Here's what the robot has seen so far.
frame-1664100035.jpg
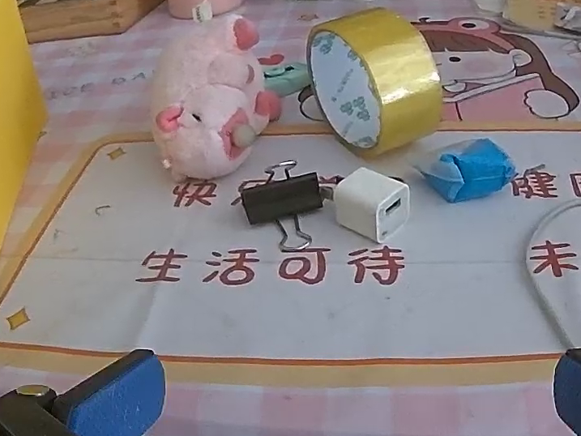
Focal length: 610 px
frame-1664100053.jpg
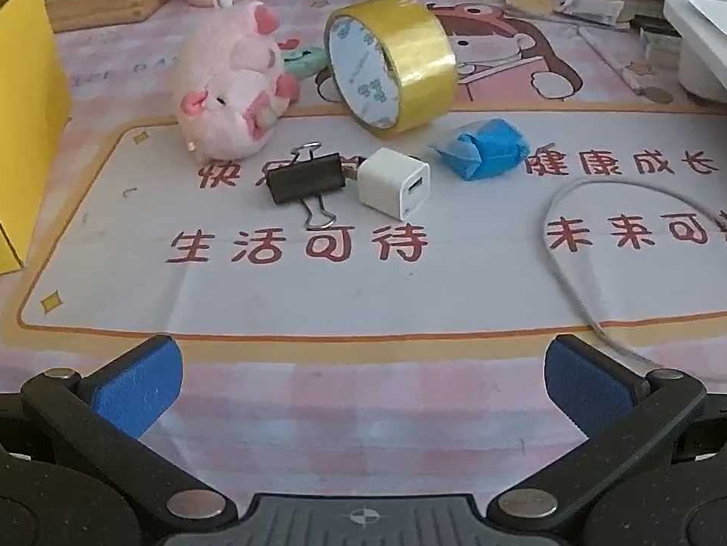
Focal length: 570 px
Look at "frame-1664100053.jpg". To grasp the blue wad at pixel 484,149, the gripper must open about 0.030 metres.
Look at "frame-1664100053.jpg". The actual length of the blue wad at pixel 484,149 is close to 0.048 metres.
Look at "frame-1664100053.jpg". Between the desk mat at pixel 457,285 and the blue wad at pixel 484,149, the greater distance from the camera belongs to the blue wad.
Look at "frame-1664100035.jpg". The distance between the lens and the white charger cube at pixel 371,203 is 0.296 metres.
